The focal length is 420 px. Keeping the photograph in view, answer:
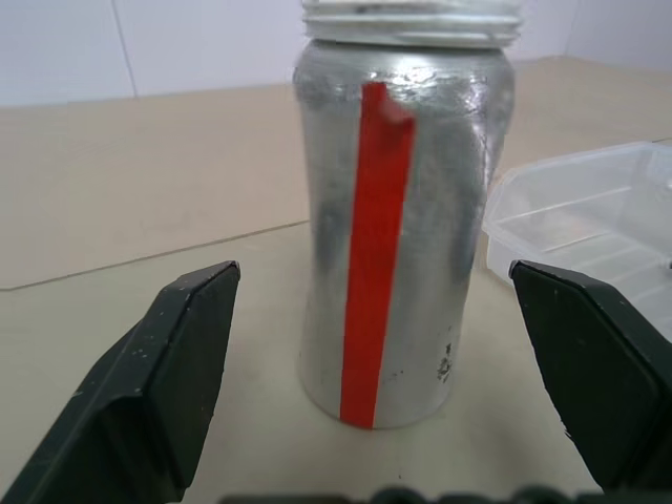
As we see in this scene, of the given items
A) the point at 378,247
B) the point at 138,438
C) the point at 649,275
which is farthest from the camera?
the point at 649,275

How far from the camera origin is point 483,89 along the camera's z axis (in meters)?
0.07

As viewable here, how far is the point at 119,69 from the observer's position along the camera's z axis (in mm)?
468

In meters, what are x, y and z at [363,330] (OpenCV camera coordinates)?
(0.007, 0.019, 0.103)

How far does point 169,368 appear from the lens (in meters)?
0.06

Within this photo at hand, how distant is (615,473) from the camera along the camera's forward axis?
66mm

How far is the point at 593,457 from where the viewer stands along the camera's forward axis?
71 mm

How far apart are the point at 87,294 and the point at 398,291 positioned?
0.476ft

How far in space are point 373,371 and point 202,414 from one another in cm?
4.9

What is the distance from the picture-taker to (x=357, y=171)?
82mm

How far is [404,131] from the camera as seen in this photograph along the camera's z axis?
0.245 ft

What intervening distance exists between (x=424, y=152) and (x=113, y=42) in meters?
0.51

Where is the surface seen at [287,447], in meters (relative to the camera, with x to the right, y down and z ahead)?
(-0.014, 0.055, 0.117)

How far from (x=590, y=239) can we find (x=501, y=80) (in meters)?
0.18

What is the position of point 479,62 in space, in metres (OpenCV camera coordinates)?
(0.026, -0.035, 0.074)

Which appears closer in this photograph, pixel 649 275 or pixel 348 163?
pixel 348 163

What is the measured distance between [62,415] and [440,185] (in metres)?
0.07

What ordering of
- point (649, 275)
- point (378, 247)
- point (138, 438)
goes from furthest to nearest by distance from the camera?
point (649, 275)
point (378, 247)
point (138, 438)

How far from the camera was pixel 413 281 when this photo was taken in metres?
0.10

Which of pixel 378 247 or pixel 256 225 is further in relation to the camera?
pixel 256 225

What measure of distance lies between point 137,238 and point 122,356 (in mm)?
162

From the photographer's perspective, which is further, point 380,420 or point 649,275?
point 649,275

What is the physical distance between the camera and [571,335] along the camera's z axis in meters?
0.08
